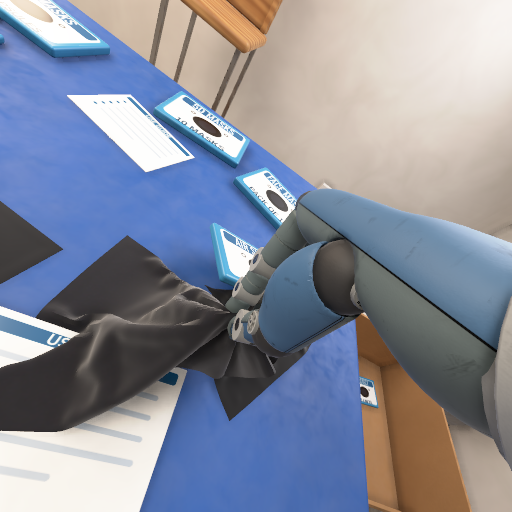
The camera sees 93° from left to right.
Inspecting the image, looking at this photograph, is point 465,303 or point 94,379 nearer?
point 465,303

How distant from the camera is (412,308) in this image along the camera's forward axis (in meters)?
0.07

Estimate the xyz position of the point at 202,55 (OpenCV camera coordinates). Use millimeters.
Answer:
(-381, -1429, 1706)

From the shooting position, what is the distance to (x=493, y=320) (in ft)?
0.20

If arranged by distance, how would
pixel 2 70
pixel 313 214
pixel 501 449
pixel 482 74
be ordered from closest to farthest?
pixel 501 449, pixel 313 214, pixel 2 70, pixel 482 74

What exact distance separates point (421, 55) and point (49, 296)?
2.14 metres

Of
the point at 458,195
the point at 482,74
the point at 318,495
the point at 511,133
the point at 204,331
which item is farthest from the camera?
the point at 458,195

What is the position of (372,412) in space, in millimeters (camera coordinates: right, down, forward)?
(670, 900, 1377)

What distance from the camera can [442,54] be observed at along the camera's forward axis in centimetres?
143.6

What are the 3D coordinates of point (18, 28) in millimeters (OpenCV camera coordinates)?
(-492, -471, 496)

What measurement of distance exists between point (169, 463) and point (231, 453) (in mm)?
78

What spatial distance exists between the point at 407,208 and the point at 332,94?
3.851 ft

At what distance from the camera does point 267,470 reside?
320 mm

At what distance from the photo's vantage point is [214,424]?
0.32m

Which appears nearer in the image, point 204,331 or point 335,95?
point 204,331

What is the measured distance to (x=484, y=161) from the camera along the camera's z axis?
1.76m

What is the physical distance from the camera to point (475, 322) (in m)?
0.06

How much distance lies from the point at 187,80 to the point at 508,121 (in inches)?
88.70

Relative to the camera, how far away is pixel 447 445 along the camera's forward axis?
1119 mm

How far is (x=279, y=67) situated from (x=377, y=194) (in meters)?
1.27

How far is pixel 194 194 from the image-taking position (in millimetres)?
525

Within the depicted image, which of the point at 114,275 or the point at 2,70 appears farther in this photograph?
the point at 2,70

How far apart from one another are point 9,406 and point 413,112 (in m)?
2.26
